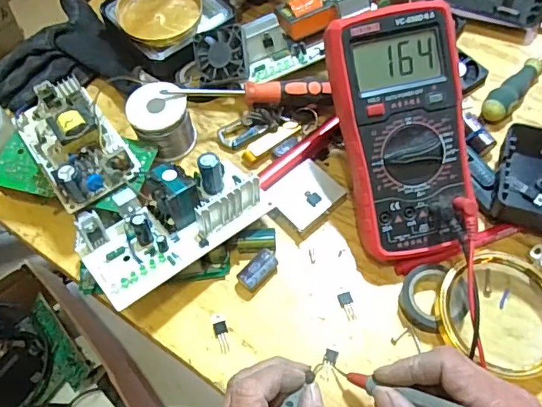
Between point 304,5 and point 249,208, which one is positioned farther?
point 304,5

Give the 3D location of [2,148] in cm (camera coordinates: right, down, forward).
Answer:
(-23.7, -4.8, 44.4)

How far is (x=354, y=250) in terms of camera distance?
0.416 meters

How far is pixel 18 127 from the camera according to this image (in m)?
0.449

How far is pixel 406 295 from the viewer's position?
384mm

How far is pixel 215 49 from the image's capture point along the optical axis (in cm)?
47.5

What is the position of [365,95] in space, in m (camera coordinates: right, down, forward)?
(0.068, -0.078, 0.365)

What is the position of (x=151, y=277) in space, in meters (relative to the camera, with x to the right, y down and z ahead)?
(-0.089, 0.054, 0.374)

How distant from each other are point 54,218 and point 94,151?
0.267 ft

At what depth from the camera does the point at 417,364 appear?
31.6 centimetres

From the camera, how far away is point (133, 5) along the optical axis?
1.663ft

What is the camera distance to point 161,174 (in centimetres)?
38.6

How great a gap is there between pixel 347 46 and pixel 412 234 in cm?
14.7

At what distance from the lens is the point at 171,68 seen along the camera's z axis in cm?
49.0

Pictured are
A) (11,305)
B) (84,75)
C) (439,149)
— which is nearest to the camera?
(439,149)

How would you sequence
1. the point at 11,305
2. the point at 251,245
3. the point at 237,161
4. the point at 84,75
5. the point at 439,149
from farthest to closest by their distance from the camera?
the point at 11,305
the point at 84,75
the point at 237,161
the point at 251,245
the point at 439,149

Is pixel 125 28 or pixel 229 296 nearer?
pixel 229 296

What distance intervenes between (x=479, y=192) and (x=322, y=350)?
0.184 metres

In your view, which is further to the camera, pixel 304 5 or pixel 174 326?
pixel 304 5

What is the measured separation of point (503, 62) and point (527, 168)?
0.133 meters

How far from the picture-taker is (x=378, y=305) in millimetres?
395

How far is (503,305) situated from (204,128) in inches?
11.77

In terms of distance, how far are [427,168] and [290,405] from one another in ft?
0.632
